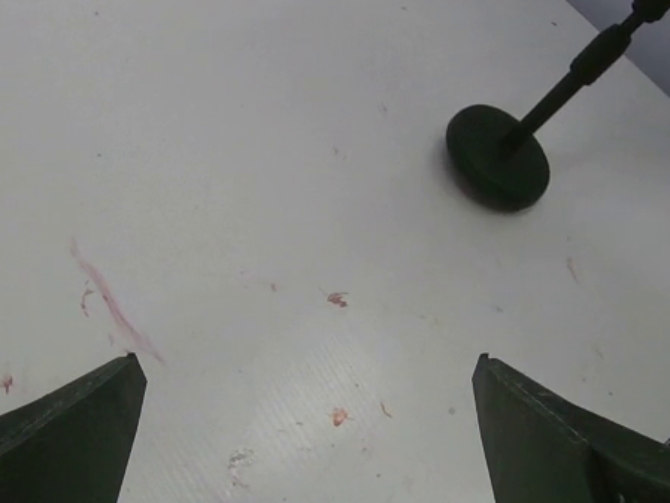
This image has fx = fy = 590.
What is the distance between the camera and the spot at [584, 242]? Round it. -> approximately 56 cm
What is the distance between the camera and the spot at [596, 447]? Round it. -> approximately 9 cm
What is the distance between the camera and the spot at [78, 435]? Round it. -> approximately 11 cm
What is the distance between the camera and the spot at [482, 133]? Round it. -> approximately 56 cm
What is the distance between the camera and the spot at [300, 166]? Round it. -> approximately 51 cm
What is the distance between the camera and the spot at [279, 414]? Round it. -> approximately 38 cm
